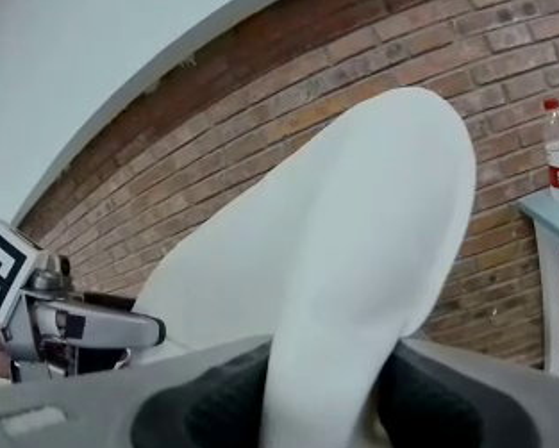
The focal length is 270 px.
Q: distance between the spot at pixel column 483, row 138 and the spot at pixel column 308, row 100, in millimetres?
approx. 437 millimetres
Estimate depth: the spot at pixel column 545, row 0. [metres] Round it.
approx. 0.32 metres
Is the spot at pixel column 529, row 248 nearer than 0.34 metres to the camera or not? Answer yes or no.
no
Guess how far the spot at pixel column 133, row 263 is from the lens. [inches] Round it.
approx. 42 inches
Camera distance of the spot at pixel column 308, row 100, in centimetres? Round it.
approx. 62 centimetres
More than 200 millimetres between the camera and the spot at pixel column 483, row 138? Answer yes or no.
yes
